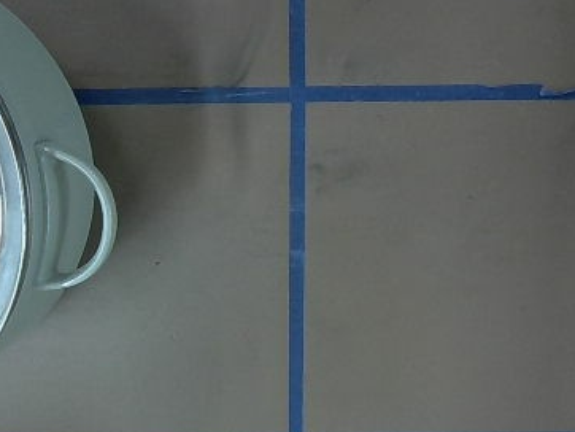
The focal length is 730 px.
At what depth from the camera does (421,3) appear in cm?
45.5

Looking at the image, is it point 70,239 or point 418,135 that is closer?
point 70,239

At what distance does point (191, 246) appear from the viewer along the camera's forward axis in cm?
48.3

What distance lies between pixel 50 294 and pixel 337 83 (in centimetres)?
21.5

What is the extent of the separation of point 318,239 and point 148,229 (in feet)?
0.366

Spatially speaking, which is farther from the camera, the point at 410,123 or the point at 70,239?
the point at 410,123

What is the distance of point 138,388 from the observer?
50.1 centimetres

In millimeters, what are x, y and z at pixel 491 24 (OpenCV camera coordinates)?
(126, -118, 457)

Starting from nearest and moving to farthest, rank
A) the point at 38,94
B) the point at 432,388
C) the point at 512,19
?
the point at 38,94
the point at 512,19
the point at 432,388

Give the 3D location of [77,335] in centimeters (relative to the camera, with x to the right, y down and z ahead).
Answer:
(-14.2, 8.1, 49.4)

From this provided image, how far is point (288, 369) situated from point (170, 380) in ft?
0.266

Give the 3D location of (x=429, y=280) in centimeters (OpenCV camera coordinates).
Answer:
(9.5, 4.3, 48.8)

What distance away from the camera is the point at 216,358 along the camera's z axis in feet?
1.633

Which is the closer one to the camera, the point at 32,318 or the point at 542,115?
the point at 32,318

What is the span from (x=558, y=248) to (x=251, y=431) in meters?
0.242

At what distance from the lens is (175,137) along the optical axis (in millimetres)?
469

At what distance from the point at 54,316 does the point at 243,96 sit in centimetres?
19.5

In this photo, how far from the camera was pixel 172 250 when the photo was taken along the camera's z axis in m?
0.483

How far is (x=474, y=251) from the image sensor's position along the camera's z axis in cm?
48.5

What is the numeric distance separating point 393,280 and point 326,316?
0.051 metres

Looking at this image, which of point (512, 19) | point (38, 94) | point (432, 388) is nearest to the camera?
point (38, 94)

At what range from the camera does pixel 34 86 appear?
380 millimetres

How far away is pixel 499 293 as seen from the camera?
490 millimetres
